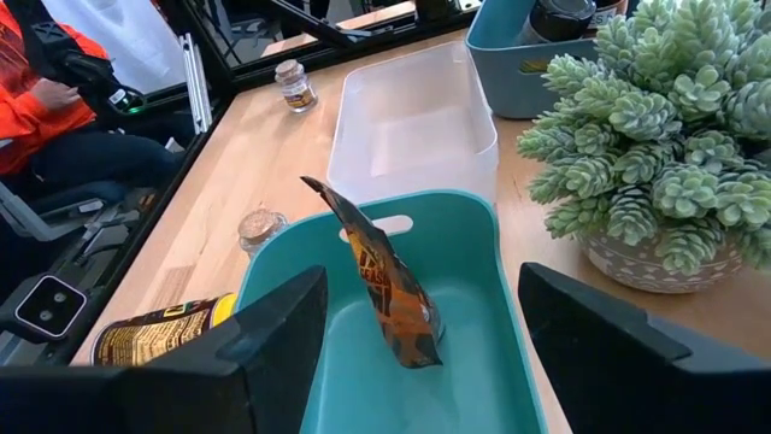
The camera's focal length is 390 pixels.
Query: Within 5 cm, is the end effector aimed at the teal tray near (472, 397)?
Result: No
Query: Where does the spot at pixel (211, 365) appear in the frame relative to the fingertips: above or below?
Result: In the frame, the spot at pixel (211, 365) is below the fingertips.
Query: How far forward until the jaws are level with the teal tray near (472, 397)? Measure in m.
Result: I'd say 0.073 m.
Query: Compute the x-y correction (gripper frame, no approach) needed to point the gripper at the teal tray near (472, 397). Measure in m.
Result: You'd move 0.040 m right and 0.116 m down.
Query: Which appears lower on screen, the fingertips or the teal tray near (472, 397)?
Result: In the image, the teal tray near (472, 397) appears lower than the fingertips.
